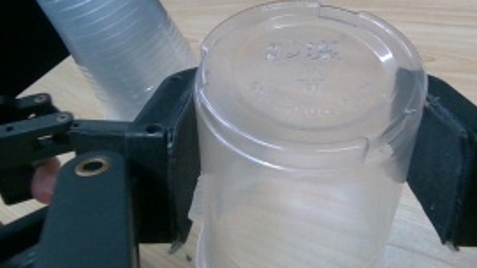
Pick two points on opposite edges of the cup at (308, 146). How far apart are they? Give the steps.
Actual span ≈ 4.4 cm
Edge pixels: (201, 146), (412, 146)
Span in pixels = 412 − 201 = 211 px
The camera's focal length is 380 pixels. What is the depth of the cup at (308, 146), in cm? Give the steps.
Depth = focal length × actual span ÷ span in pixels = 380 × 4.4 ÷ 211 = 7.9 cm
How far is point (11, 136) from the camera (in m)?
0.18
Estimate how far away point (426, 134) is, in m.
0.09
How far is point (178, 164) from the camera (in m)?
0.07
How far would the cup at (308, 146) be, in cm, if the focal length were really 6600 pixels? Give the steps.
Depth = focal length × actual span ÷ span in pixels = 6600 × 4.4 ÷ 211 = 137.6 cm
